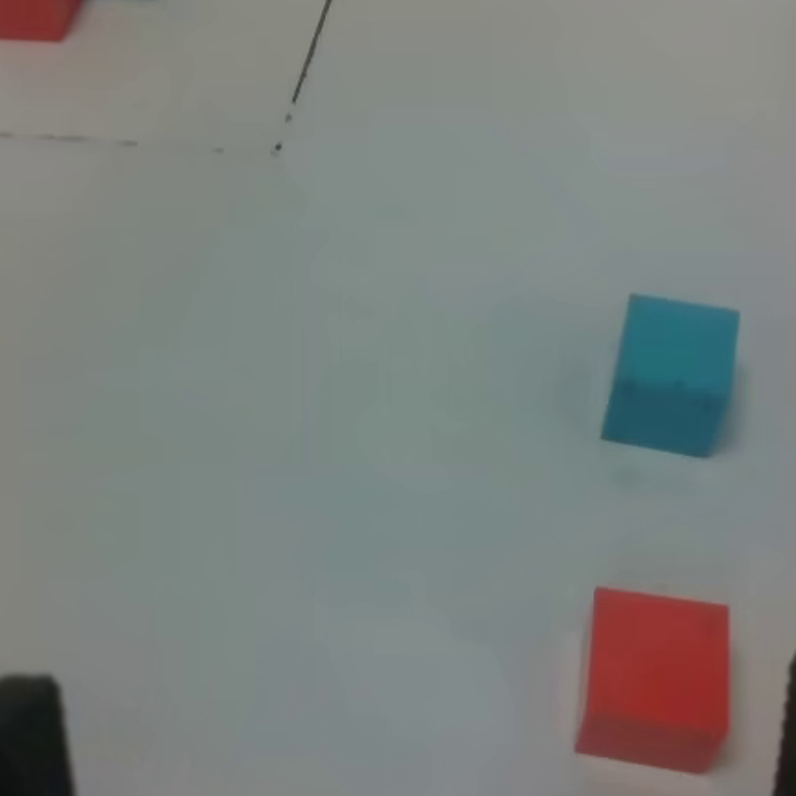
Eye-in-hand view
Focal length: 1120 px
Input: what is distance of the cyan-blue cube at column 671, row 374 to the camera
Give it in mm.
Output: about 383 millimeters
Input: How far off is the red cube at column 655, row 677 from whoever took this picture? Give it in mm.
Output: about 325 millimeters
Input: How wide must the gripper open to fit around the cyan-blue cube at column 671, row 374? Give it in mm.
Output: about 39 millimeters
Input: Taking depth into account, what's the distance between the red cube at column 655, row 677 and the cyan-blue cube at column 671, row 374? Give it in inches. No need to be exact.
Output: about 4 inches
